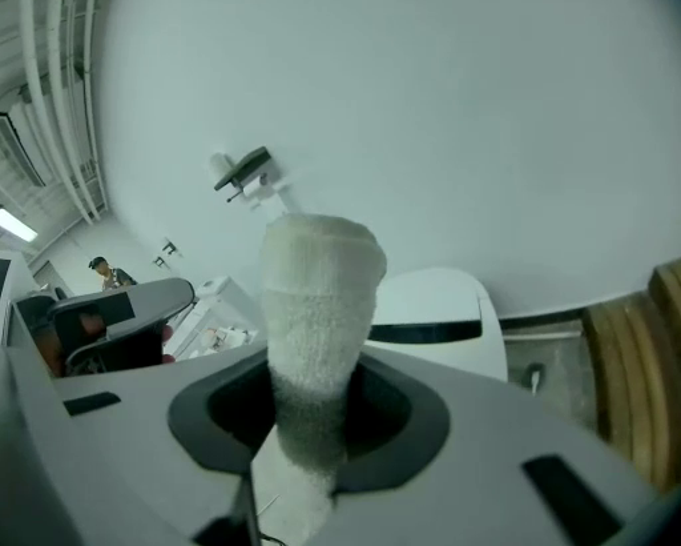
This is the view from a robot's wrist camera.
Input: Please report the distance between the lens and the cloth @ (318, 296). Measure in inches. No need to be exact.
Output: About 3 inches from the camera.
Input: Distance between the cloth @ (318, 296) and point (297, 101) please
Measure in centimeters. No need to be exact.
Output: Straight line: 60 centimeters.
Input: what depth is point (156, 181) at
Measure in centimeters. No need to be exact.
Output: It's 97 centimeters away.
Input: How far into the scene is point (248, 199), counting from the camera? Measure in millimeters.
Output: Depth: 781 millimeters.
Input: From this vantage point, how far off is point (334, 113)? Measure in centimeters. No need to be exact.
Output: Estimated at 43 centimeters.
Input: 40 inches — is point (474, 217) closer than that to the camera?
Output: yes
